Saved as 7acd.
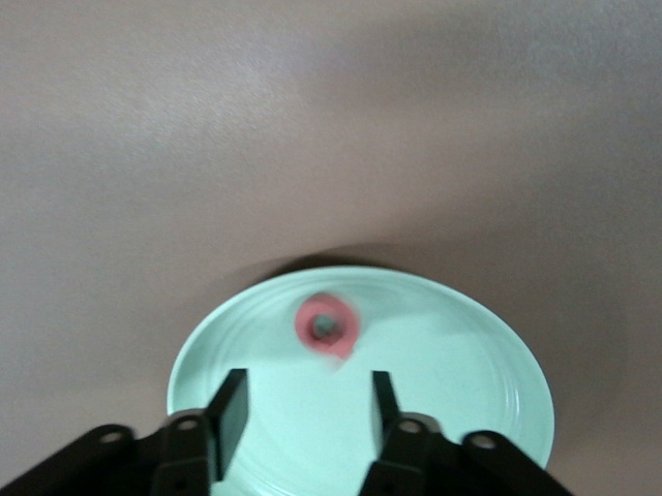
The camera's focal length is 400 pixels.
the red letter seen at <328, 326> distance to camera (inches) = 8
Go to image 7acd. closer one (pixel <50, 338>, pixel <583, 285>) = pixel <583, 285>
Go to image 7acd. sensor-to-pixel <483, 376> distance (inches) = 8
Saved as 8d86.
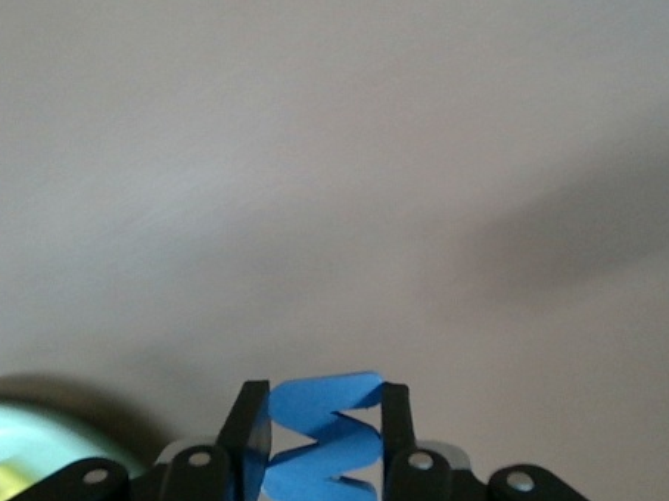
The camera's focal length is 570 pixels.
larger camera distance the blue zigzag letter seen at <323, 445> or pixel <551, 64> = pixel <551, 64>
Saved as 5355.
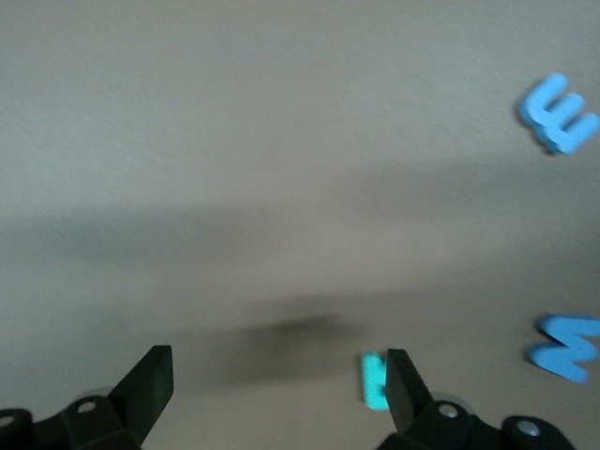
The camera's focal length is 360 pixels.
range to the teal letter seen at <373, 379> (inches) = 8
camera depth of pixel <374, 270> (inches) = 8
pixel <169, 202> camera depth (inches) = 8
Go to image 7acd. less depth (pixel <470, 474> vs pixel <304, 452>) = pixel <470, 474>
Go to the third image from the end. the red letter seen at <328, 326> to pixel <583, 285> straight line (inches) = 5
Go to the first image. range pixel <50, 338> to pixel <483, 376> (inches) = 10
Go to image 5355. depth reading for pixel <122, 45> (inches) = 7
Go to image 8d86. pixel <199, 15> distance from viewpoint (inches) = 9
